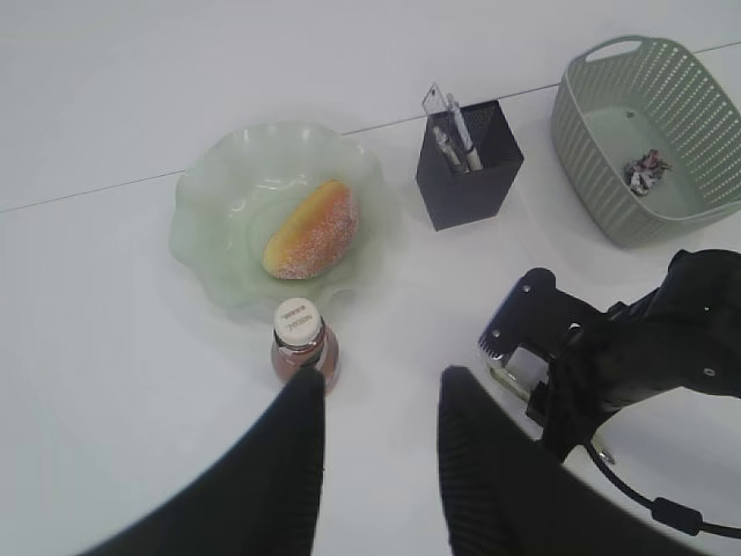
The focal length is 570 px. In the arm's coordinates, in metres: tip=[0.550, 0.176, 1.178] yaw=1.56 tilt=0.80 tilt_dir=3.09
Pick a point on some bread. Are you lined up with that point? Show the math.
Bread: at (315, 236)
Where the gripper would land if it went straight down: (353, 492)
Gap right in the image: about -0.041 m
Gap up in the image: about 0.220 m
Image right, in the arm's axes = (cos(yaw), sin(yaw)) = (cos(1.56), sin(1.56)) = (0.011, 1.000)
Image up, in the arm's axes = (-sin(yaw), cos(yaw)) = (-1.000, 0.011)
Move = gap right * image right + gap up * image up = -0.041 * (0.011, 1.000) + 0.220 * (-1.000, 0.011) = (-0.220, -0.039) m
Target = tip + move = (0.550, 0.176) + (-0.220, -0.039) = (0.330, 0.137) m
Length of the move = sqrt((-0.220)^2 + (-0.039)^2) = 0.223 m
Lined up (within 0.02 m)? 0.223 >= 0.02, so no
